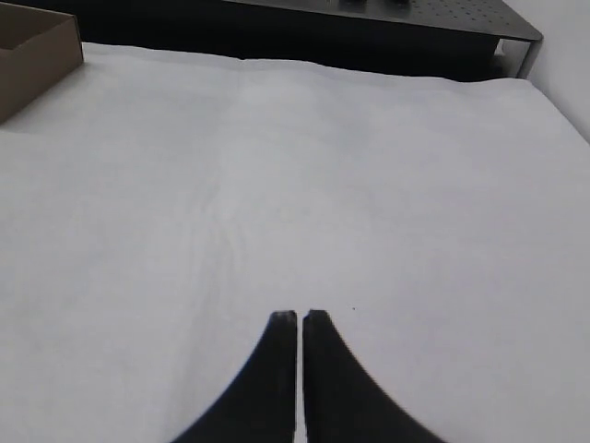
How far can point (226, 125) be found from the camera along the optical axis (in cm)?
43.2

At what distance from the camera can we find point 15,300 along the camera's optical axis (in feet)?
0.835

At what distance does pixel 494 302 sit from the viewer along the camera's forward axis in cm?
29.9

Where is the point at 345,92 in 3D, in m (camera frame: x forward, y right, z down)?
(0.512, 0.052, -0.122)

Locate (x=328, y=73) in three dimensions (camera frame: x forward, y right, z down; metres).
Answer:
(0.552, 0.035, -0.156)

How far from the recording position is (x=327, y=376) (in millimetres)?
82

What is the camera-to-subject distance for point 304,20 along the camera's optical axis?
581 mm

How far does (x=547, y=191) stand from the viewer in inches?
16.15

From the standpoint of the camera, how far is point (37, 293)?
26.0 centimetres

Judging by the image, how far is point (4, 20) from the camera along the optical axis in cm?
50.3

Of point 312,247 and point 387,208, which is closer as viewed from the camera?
point 312,247

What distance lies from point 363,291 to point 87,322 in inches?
6.43

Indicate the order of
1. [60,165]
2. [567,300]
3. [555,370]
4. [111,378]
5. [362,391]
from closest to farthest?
[362,391] < [111,378] < [555,370] < [567,300] < [60,165]

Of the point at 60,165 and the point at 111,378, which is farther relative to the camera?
the point at 60,165

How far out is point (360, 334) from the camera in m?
0.268

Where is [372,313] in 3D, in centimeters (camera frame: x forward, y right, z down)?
(27.8, 4.5, 6.9)

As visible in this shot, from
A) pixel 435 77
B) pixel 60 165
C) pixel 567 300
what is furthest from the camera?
pixel 435 77

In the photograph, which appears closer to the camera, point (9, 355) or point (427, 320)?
point (9, 355)

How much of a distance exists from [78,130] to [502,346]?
1.191ft

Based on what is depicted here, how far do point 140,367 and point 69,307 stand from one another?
5.7cm

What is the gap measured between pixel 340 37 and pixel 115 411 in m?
0.508

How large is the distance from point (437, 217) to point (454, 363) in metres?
0.129

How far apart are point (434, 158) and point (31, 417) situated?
0.358 meters
